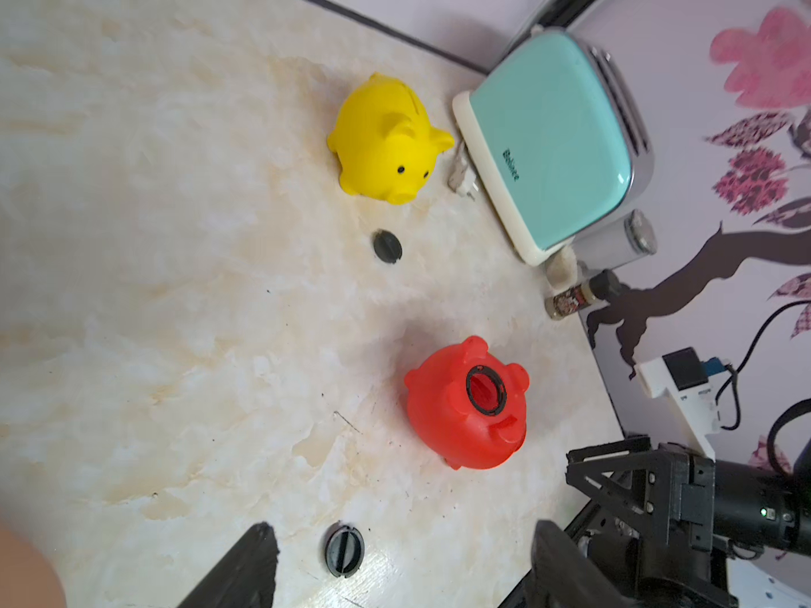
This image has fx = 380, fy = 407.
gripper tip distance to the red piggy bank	24 centimetres.
